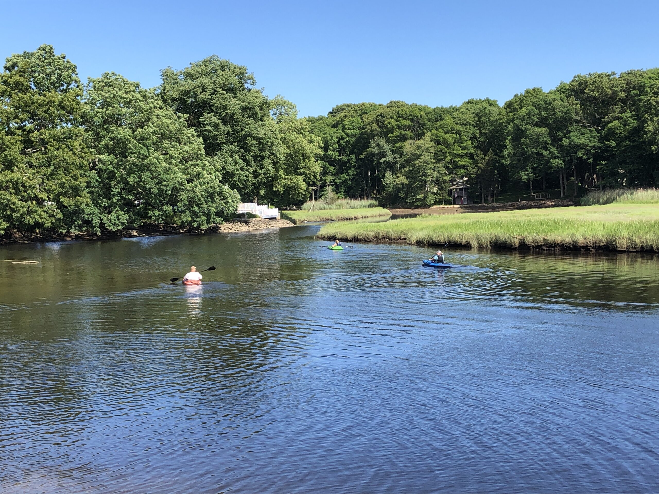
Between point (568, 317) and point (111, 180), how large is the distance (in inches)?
2219

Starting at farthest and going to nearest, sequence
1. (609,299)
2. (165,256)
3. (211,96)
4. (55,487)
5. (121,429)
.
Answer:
1. (211,96)
2. (165,256)
3. (609,299)
4. (121,429)
5. (55,487)

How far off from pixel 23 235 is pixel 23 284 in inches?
1397

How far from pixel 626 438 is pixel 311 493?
233 inches

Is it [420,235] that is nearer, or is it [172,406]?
[172,406]

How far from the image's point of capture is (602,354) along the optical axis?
16000mm

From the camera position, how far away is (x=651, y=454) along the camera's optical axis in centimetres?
996

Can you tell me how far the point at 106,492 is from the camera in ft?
29.0

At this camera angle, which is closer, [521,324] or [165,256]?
[521,324]

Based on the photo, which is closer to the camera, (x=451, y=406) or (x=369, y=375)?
(x=451, y=406)

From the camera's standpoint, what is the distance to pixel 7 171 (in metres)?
53.7

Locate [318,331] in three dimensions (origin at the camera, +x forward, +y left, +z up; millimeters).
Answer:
(19500, 381, -2797)

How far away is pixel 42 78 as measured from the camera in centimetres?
5834

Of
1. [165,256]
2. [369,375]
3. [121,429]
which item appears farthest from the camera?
[165,256]

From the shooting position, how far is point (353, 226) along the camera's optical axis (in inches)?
2413

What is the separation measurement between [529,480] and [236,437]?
516 cm

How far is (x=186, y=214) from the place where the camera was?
7062 cm

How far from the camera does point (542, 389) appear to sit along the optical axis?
1327cm

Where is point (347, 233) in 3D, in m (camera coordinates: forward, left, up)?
(56.38, -1.75, 1.32)

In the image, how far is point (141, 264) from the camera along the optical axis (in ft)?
129

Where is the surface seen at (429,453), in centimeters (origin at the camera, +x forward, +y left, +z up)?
(1017, -173, -359)

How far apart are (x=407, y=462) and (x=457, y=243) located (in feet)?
122

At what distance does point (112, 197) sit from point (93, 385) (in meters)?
54.6
